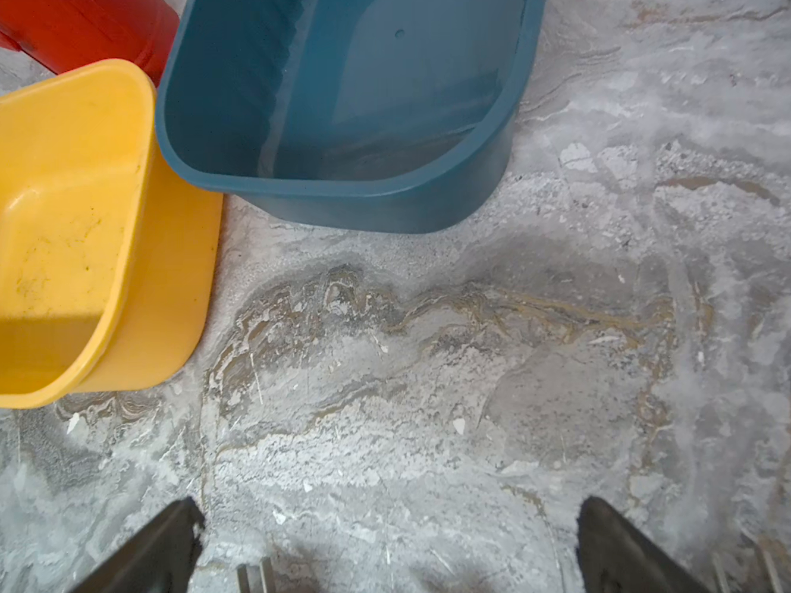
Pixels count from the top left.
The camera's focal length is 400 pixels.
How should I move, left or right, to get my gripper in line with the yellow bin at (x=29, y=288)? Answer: Left
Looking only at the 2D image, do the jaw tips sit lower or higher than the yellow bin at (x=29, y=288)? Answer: Lower
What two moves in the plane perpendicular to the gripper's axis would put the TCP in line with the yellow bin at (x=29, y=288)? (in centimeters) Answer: 27.1 cm left / 3.8 cm down
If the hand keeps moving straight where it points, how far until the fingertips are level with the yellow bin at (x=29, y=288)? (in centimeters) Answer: 20.2 cm
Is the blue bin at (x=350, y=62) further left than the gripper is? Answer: Yes
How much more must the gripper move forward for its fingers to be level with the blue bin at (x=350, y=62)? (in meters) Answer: 0.209 m
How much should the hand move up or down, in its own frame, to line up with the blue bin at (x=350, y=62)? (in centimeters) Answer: 9.9 cm up
